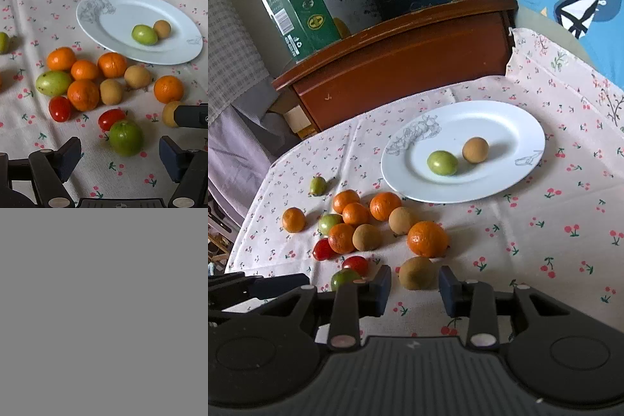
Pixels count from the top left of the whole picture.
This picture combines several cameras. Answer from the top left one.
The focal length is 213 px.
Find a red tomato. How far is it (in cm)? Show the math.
Position in the image: (112, 118)
Edges: (99, 127), (122, 110)
Apparent size = sqrt((122 - 99)^2 + (127 - 110)^2) = 29 px
Physical size: about 2.7 cm
Depth = focal length * physical size / apparent size = 213 * 2.7 / 29 = 19.8 cm
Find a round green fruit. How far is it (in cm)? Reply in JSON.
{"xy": [126, 138], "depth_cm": 17.3}
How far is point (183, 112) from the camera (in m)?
0.181
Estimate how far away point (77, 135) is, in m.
0.193
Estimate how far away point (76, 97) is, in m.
0.196
